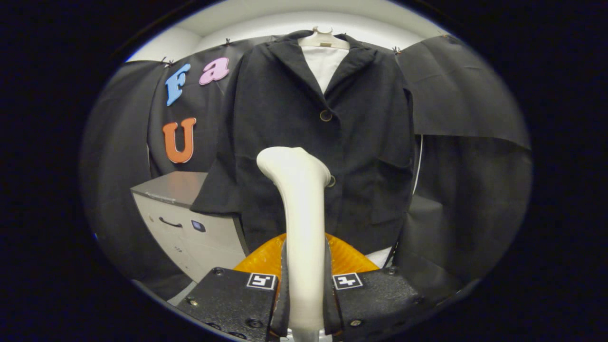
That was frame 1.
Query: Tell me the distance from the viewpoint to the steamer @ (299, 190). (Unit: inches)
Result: 5.0 inches or so.
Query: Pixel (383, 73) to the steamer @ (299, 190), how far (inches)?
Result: Around 13.9 inches, point to point.
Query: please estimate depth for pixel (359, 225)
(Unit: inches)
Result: I'd estimate 10.6 inches.
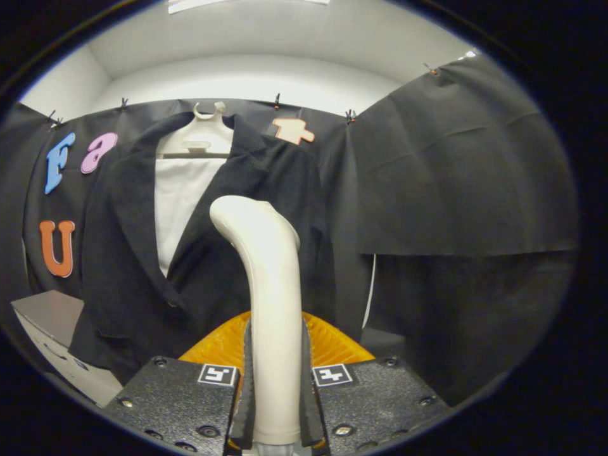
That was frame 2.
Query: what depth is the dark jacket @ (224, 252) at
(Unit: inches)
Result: 9.2 inches, roughly.
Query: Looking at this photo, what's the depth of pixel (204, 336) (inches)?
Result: It's 7.8 inches away.
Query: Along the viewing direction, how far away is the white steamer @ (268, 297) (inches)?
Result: About 4.3 inches.
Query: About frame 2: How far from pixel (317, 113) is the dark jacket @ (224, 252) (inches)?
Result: Estimated: 36.2 inches.
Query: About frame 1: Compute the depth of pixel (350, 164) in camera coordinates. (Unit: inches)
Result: I'd estimate 10.0 inches.
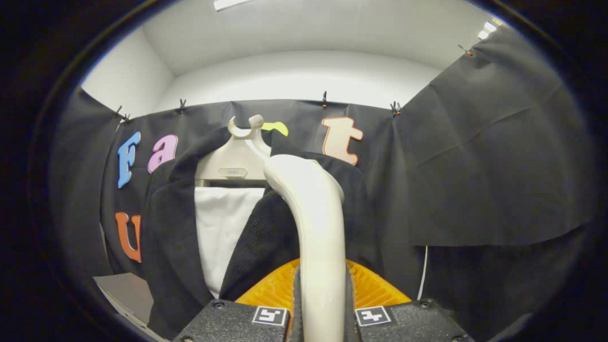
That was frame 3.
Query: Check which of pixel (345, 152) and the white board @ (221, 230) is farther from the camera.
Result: Pixel (345, 152) lies farther out.
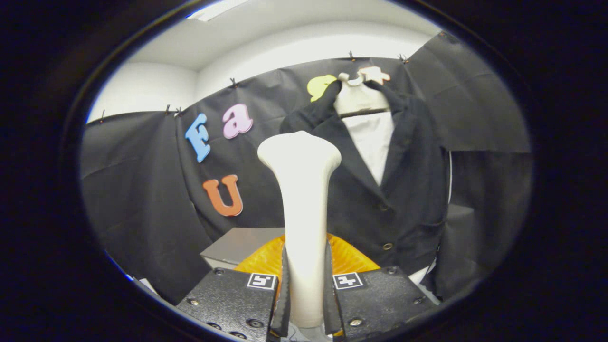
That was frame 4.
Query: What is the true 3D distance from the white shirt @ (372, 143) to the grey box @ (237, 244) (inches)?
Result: Roughly 25.5 inches.
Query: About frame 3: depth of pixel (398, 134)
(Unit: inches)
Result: Approximately 30.2 inches.
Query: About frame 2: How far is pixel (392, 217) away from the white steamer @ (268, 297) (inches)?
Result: Around 24.5 inches.
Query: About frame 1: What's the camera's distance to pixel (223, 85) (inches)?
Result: The camera is 23.3 inches from pixel (223, 85).
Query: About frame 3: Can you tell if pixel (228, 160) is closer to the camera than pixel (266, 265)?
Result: No
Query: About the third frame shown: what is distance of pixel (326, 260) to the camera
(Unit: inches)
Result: Close to 3.9 inches.
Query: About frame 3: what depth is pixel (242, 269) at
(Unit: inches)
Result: 6.7 inches.
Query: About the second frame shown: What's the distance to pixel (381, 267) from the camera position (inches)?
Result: Around 29.4 inches.
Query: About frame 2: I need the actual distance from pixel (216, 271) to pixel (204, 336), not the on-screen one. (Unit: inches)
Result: I'd say 4.0 inches.
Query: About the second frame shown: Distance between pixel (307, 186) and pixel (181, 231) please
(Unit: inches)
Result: ~7.5 inches
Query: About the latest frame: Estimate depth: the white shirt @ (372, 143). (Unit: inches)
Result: The depth is 11.9 inches.
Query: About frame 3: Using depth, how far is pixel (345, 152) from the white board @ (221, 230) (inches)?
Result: It's about 24.5 inches.
